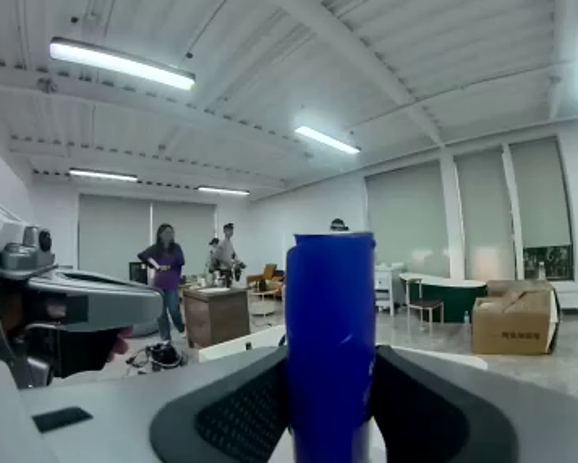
**What's the z-distance of the spot at <164, 361> from the camera?**
2.38 meters

**For the log: distance between the spot at <352, 118> and the spot at <258, 151>?**
1.81 meters

**What distance separates the spot at <258, 151> from the camera?**
4.28 meters

**So how far away from us is the spot at <222, 23> in this picture?**
1.61 meters

**In terms of distance from the camera, by what margin does the spot at <140, 332> exceed the spot at <523, 178>?**
0.87 meters

**What's the distance between the spot at <164, 361> and the spot at <222, 23>?**
3.17 meters

